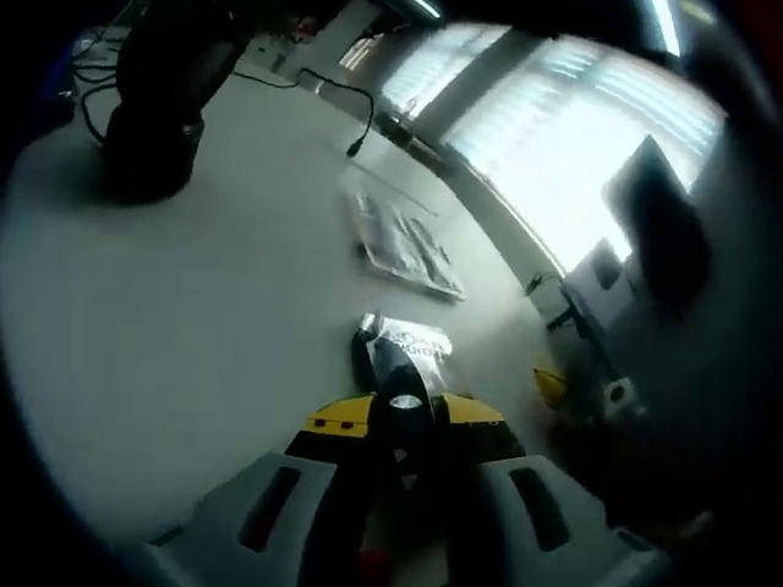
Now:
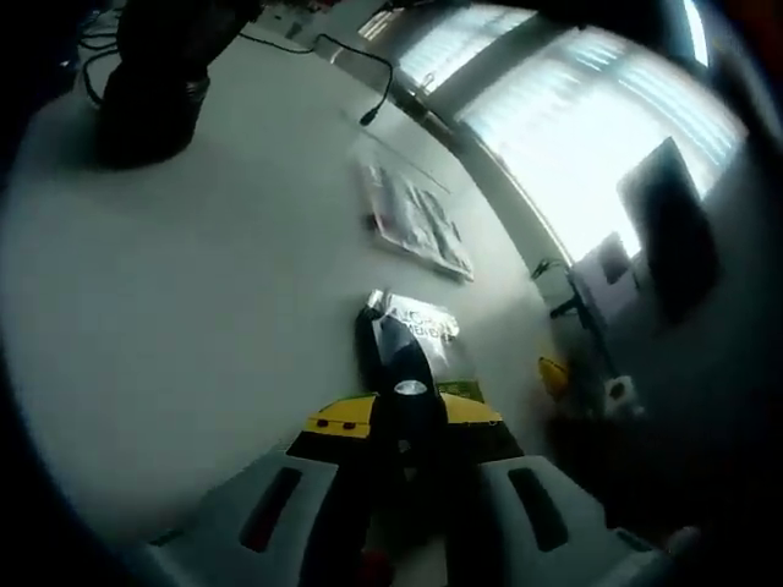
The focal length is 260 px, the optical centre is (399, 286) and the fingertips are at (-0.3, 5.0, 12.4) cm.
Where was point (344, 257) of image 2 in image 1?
[336, 285]
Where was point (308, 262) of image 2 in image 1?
[303, 291]
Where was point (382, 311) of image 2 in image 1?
[375, 333]
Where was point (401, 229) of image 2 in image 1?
[390, 256]
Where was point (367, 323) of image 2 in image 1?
[362, 345]
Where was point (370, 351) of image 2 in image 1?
[365, 371]
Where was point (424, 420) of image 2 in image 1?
[420, 428]
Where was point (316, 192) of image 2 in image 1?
[307, 225]
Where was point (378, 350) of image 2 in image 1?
[373, 369]
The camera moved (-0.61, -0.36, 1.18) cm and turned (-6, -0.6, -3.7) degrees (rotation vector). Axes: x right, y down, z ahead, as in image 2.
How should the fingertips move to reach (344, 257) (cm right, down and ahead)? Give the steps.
Match in image 1: (336, 285)
Lens distortion: small
Corrected for the turn = (336, 285) rotated by (6, 0.6, 3.7) degrees = (340, 254)
Parallax in x = 340 − 344 = -4 px, too small to triangulate
Depth ≈ 20.1 cm
Right of the camera = (x − centre x) × depth / focal length = (344 − 399) × 20.1 / 260 = -4.3 cm
Down from the camera = (y − centre y) × depth / focal length = (257 − 286) × 20.1 / 260 = -2.2 cm
From the fingertips = (right, down, depth) − fingertips = (-4.3, -2.2, 20.1) − (-0.3, 5.0, 12.4) = (-4.0, -7.2, 7.7) cm
Would the fingertips close on that exact spot? no
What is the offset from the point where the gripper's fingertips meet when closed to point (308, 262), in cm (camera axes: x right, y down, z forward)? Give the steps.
Match in image 1: (303, 291)
Lens distortion: small
Corrected for the turn = (303, 291) rotated by (6, 0.6, 3.7) degrees = (306, 258)
Parallax in y = 258 − 262 = -4 px, too small to triangulate
Depth ≈ 17.1 cm
Right of the camera ≈ -6.2 cm
Down from the camera ≈ -1.7 cm
From the fingertips = (right, down, depth) − fingertips = (-6.2, -1.7, 17.1) − (-0.3, 5.0, 12.4) = (-5.9, -6.7, 4.7) cm
Would the fingertips close on that exact spot? no
